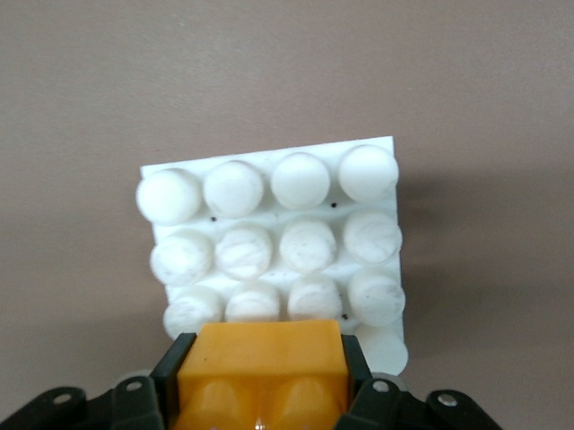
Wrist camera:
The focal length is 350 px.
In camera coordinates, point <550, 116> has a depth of 0.165 m.
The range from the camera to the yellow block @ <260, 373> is 0.119 m.
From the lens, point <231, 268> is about 0.168 m away.
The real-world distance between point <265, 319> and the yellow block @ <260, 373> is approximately 0.048 m.
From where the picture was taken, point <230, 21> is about 0.154 m away.
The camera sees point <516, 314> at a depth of 0.192 m.
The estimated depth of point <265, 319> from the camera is 0.167 m.
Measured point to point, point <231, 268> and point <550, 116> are 0.170 m apart.
